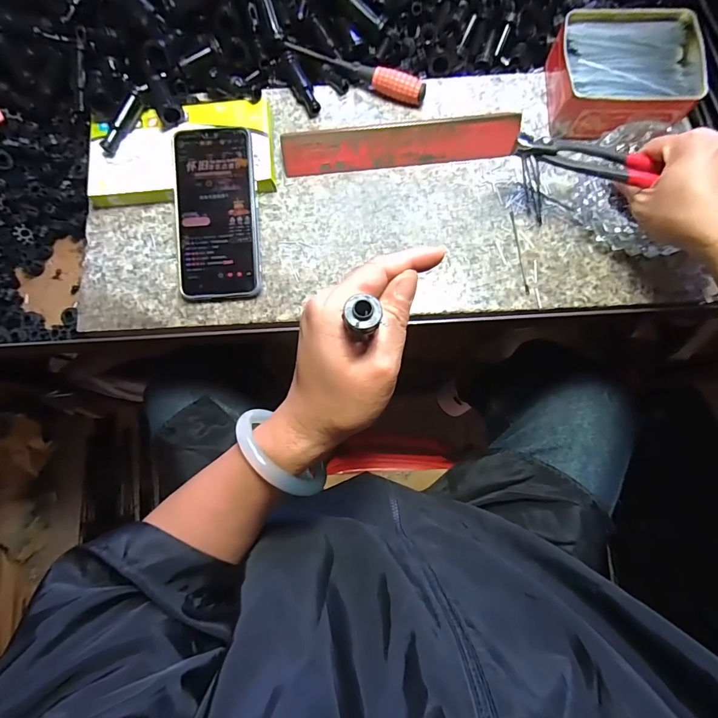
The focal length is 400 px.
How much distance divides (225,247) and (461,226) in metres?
0.23

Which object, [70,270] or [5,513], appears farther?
[5,513]

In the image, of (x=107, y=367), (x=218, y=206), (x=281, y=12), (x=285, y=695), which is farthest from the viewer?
(x=107, y=367)

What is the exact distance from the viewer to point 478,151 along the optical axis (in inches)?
15.74

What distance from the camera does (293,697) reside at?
0.582ft

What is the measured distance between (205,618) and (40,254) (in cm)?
39.8

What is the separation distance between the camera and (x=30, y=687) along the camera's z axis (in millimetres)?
198

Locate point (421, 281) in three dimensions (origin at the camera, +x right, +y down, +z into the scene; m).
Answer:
(0.059, -0.074, 0.377)

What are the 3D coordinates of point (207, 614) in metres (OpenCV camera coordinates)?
(-0.097, 0.163, 0.254)

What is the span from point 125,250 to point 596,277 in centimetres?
45.5

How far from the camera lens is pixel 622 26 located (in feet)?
1.27

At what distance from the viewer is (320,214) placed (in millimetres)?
396

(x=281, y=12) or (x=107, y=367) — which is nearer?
(x=281, y=12)

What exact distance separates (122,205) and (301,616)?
1.347ft

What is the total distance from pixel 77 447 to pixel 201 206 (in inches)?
42.72

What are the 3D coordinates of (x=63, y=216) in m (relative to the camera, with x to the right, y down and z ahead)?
(-0.307, -0.147, 0.413)

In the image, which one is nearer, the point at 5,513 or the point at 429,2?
the point at 429,2

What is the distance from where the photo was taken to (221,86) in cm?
41.7

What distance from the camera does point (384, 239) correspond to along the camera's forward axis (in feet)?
1.27

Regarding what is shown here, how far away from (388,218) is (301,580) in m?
0.32

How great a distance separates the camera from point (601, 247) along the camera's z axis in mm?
380

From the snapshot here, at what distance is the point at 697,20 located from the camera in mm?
371

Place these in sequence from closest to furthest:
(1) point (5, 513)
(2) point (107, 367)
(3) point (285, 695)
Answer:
(3) point (285, 695) < (2) point (107, 367) < (1) point (5, 513)
